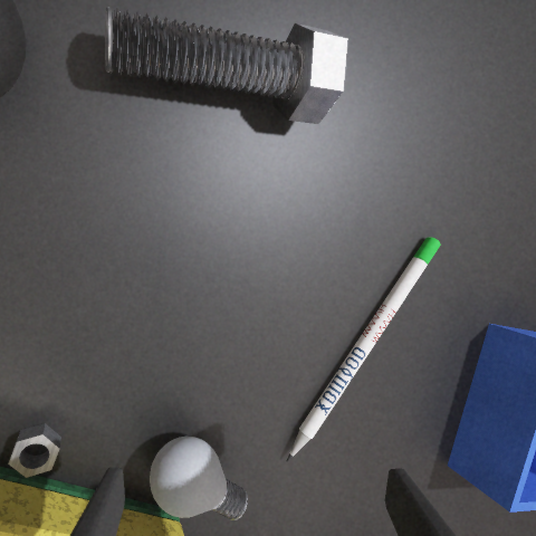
### Sideways adjustment for the bolt?
7mm to the left

### Tell me the end-effector-frame translation to the pen.
61mm to the right; 13mm up; 76mm forward

### Is the bulb leftward or rightward of the gripper?
left

